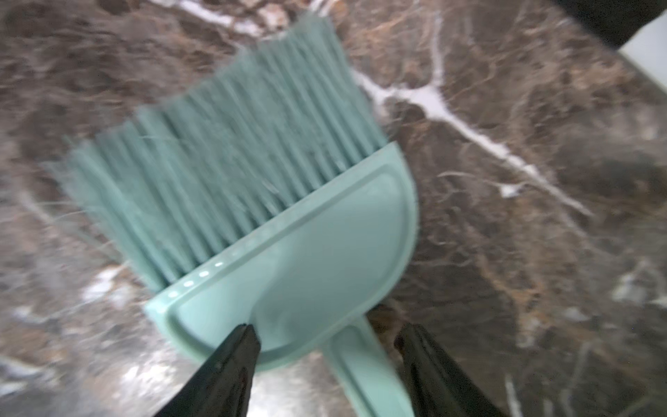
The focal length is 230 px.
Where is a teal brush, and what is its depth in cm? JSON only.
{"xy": [248, 191], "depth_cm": 10.6}
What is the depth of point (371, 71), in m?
0.12
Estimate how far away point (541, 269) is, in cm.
11.7
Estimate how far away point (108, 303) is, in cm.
9.9
